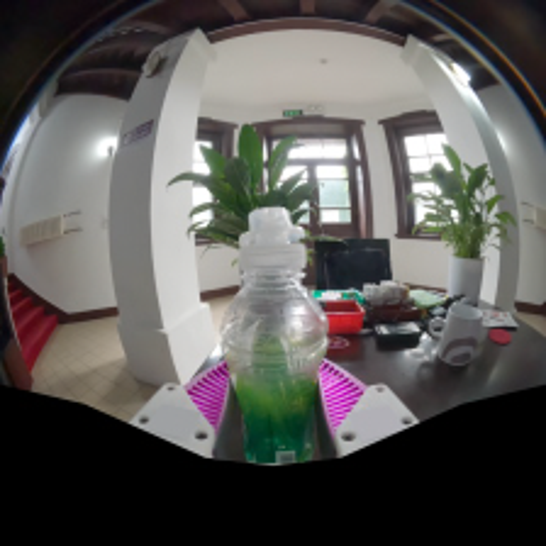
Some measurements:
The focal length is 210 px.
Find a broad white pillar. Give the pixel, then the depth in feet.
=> x=171, y=208, 3.4 feet
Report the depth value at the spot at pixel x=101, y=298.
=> 7.3 feet
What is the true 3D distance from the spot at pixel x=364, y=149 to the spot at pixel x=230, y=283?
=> 10.9 feet
